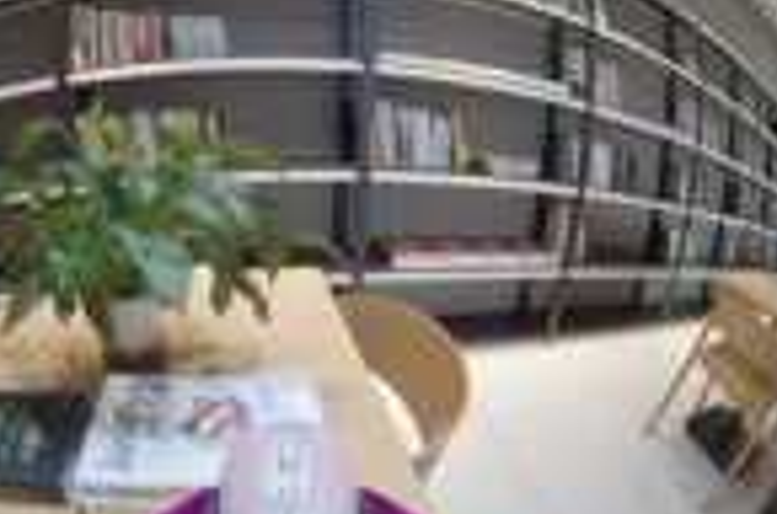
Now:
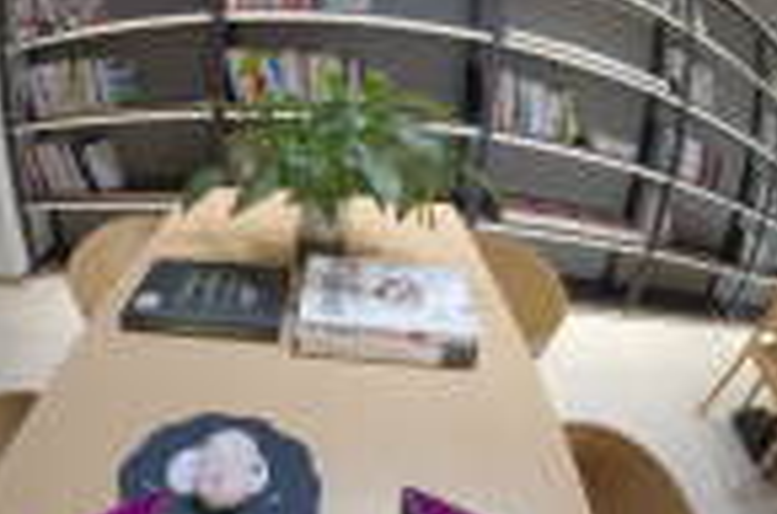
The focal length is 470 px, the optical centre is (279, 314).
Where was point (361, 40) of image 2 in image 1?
[217, 89]
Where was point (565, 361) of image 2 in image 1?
[486, 410]
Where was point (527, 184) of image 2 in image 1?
[418, 223]
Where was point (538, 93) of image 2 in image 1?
[421, 121]
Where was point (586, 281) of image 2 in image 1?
[499, 314]
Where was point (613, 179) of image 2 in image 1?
[515, 201]
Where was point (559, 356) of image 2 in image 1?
[479, 407]
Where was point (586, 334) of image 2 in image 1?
[507, 374]
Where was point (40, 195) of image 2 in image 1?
out of view
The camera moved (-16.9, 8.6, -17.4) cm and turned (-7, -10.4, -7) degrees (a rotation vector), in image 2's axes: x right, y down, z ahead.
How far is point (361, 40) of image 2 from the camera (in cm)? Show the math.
Same point in image 1: (217, 89)
Lens distortion: too large to triangulate
Depth ≈ 185.5 cm
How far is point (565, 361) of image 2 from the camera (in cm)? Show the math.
Same point in image 1: (486, 410)
Lens distortion: too large to triangulate
Depth ≈ 182.8 cm
